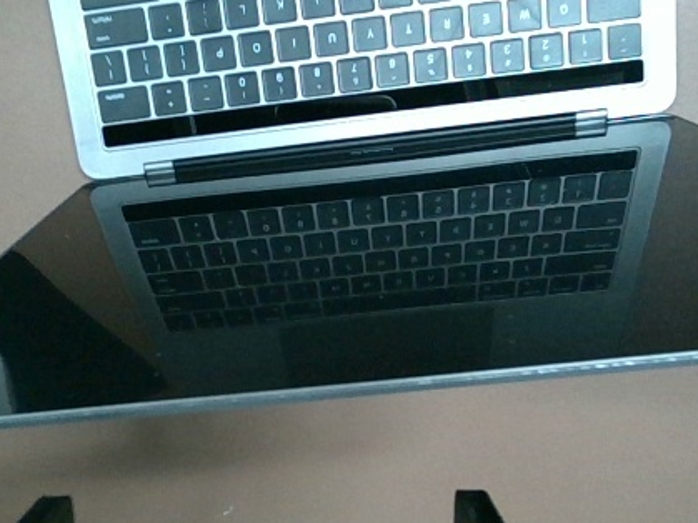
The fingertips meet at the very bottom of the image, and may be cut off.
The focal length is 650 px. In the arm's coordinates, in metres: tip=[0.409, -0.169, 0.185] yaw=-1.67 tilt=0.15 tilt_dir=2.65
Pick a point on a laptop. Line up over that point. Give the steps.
Laptop: pixel (287, 14)
Where the gripper would land: (309, 300)
Offset right in the picture: about -0.007 m
Offset up in the picture: about 0.146 m
Picture right, in the arm's axes = (cos(yaw), sin(yaw)) = (cos(-1.67), sin(-1.67)) = (-0.099, -0.995)
Picture up, in the arm's axes = (-sin(yaw), cos(yaw)) = (0.995, -0.099)
Move = offset right * picture right + offset up * picture up = -0.007 * (-0.099, -0.995) + 0.146 * (0.995, -0.099) = (0.146, -0.007) m
New position = tip + move = (0.409, -0.169) + (0.146, -0.007) = (0.555, -0.176) m
Distance to move = sqrt(0.146^2 + (-0.007)^2) = 0.146 m
Lined up to begin with (within 0.02 m)? 0.146 >= 0.02, so no
